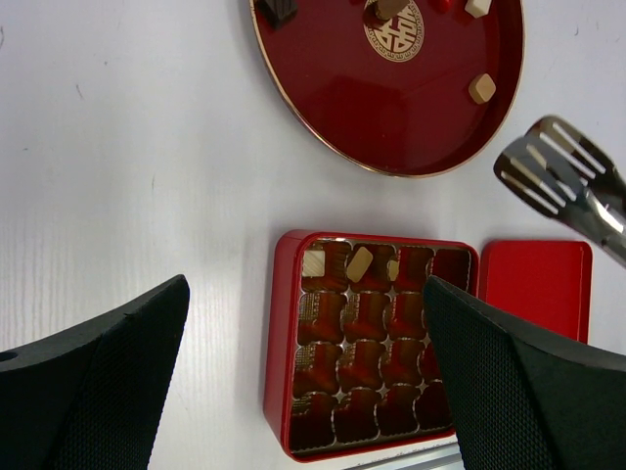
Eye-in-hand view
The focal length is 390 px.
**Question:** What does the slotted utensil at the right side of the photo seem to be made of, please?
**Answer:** It seems to be made of shiny metal, perhaps stainless steel.

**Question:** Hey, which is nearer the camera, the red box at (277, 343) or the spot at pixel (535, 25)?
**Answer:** Looks like the red box at (277, 343).

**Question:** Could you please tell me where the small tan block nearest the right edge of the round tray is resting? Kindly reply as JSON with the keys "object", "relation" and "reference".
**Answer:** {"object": "small tan block", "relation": "on", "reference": "round red tray"}

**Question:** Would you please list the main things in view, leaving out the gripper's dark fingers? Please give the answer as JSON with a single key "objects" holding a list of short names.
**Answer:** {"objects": ["round dark red tray with a gold emblem", "red box with a divided insert", "red rounded-corner lid or shallow tray", "slotted metal utensil", "small tan and pale blocks", "dark block", "white tabletop"]}

